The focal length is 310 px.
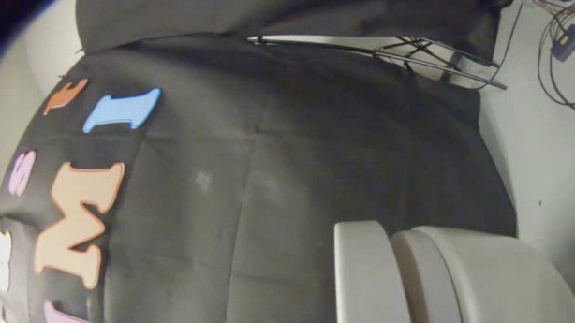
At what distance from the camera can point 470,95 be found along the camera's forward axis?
0.997m

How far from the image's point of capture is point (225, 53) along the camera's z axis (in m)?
0.952

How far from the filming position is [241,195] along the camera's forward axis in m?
0.694

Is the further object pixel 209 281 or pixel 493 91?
pixel 493 91

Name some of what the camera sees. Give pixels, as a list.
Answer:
- seat (424, 287)

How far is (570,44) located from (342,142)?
2.076ft

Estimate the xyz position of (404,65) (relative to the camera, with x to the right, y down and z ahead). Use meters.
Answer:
(0.388, -0.436, 1.056)

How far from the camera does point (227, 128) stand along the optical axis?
2.563ft

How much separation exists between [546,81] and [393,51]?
621 millimetres

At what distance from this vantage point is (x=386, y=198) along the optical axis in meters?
0.658

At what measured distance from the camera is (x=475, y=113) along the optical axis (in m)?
0.958

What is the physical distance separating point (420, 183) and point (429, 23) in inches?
28.28

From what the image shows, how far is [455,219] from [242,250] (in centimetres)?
49.7

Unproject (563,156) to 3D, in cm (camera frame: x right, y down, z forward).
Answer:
(58.0, -5.9, 47.8)

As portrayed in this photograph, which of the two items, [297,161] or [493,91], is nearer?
[297,161]

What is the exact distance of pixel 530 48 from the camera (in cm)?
65.3

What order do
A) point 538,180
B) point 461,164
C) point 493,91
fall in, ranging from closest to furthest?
point 538,180, point 461,164, point 493,91

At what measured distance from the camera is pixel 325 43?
1036mm
